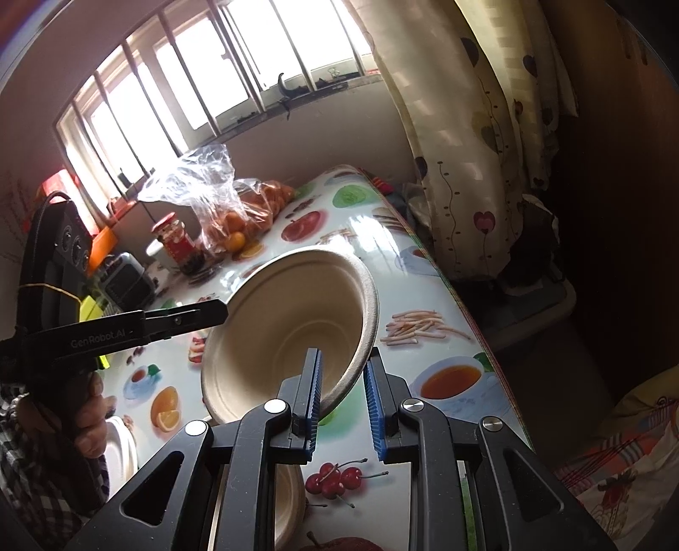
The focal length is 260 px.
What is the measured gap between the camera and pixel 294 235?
45.4 cm

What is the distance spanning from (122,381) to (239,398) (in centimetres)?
40.6

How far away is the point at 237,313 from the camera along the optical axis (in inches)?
7.58

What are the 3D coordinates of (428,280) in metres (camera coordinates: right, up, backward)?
(0.095, 0.009, -0.269)

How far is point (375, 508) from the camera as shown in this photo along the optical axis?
13.9 centimetres

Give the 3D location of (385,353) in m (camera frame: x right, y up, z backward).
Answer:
(0.041, -0.058, -0.229)

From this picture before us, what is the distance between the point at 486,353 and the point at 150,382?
45.3 centimetres

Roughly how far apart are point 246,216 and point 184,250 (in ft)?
0.521

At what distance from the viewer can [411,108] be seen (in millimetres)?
359

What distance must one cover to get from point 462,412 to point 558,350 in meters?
0.712

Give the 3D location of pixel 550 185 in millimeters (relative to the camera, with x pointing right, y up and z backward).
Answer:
(627, 310, -547)

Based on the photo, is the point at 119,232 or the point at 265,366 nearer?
the point at 265,366

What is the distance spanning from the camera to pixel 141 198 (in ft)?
1.512

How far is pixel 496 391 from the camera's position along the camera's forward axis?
0.168 metres

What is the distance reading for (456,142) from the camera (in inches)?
13.69

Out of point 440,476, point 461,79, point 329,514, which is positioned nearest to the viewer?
point 440,476

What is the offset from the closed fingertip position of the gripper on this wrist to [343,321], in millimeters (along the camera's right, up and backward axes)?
(2, 15, -47)

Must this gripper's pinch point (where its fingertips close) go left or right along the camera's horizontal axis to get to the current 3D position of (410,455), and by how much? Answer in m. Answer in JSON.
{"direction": "right", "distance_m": 0.021}

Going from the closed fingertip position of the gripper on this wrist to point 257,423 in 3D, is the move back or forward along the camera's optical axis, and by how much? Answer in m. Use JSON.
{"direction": "back", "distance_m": 0.058}

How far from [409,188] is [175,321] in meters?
0.681

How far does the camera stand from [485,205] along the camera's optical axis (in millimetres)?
381

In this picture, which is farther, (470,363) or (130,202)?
(130,202)

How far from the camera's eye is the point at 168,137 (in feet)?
1.771

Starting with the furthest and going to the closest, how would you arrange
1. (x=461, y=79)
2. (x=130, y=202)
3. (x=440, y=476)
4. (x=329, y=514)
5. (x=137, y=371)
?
1. (x=130, y=202)
2. (x=137, y=371)
3. (x=461, y=79)
4. (x=329, y=514)
5. (x=440, y=476)

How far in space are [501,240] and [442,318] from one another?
0.905ft

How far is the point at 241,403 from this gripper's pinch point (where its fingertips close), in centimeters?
8.1

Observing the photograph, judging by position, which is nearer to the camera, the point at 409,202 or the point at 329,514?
the point at 329,514
